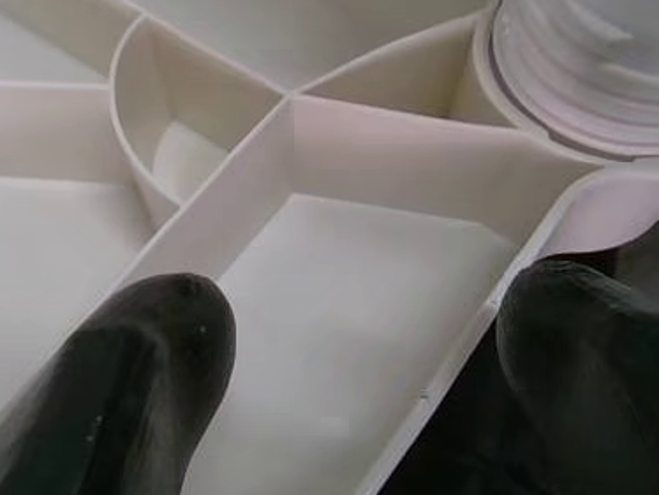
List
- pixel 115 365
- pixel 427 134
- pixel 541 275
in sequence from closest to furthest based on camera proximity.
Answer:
pixel 115 365 → pixel 541 275 → pixel 427 134

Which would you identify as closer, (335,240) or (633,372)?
(633,372)

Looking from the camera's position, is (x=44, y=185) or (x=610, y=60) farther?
(x=44, y=185)

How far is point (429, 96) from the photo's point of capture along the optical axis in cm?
15.3

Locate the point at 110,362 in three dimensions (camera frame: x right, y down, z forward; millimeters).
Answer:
(-21, 11, 68)

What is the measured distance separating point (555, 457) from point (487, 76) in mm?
76

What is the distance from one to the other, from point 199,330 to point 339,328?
0.195ft

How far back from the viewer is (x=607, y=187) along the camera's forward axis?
0.130 metres

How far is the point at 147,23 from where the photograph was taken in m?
0.152

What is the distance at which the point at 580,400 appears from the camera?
0.081 m

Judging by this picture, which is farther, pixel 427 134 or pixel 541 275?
pixel 427 134

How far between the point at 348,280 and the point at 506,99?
47 mm

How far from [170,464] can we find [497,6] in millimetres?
105

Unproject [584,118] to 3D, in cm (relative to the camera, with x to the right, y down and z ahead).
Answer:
(4.5, -2.3, 12.8)

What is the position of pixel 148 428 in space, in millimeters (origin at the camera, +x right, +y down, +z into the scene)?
(-17, 17, 66)

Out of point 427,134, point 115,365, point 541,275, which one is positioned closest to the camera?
point 115,365

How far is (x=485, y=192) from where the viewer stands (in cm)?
14.4

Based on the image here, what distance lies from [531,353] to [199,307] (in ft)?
0.142

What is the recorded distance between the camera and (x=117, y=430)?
62mm

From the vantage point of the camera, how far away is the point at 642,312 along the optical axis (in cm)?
7.7

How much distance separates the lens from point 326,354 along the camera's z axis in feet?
0.458

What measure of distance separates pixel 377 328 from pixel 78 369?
0.263 ft

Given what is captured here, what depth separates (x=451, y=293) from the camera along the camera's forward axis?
14.3cm
